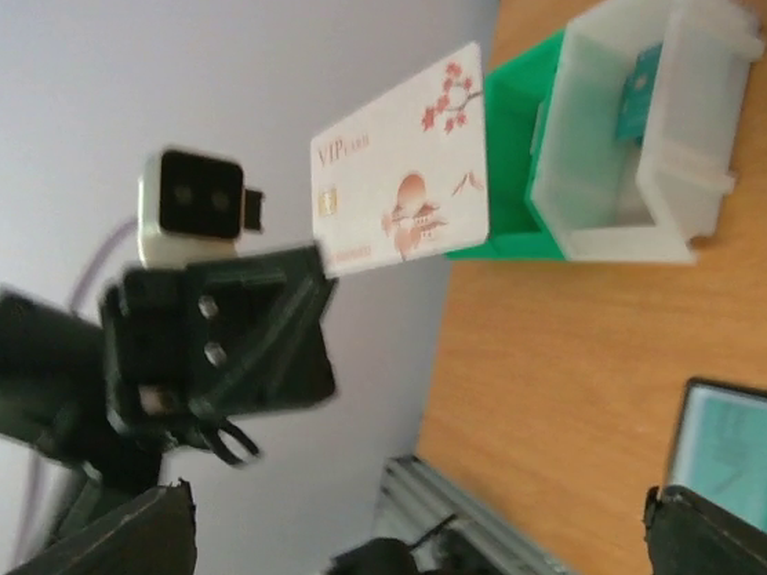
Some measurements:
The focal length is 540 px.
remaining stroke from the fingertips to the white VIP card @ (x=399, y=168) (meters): 0.096
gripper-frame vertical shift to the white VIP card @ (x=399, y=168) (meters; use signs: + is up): 0.043
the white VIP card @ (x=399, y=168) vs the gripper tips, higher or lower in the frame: higher
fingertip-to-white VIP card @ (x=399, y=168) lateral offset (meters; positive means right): -0.006
